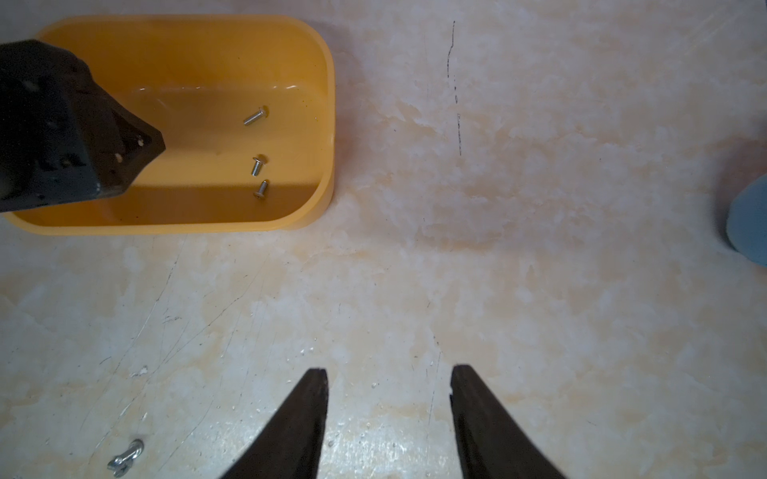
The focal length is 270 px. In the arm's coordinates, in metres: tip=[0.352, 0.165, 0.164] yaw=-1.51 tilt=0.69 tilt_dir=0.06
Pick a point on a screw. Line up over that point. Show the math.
Screw: at (259, 113)
Spot straight below the gripper: (385, 337)
Error right in the image: about -0.126 m
Error up in the image: about 0.198 m
Image right, in the arm's axes = (cos(yaw), sin(yaw)) = (cos(-1.51), sin(-1.51)) = (0.061, -0.998)
Image up, in the arm's axes = (-sin(yaw), cos(yaw)) = (0.998, 0.061)
Move = error right * image right + error up * image up = -0.126 * (0.061, -0.998) + 0.198 * (0.998, 0.061) = (0.190, 0.138) m
New position = tip + move = (0.352, 0.165) + (0.190, 0.138) = (0.542, 0.303) m
Length of the move = sqrt(0.190^2 + 0.138^2) = 0.235 m
Lined up before the move (within 0.02 m)? 0.235 >= 0.02, so no
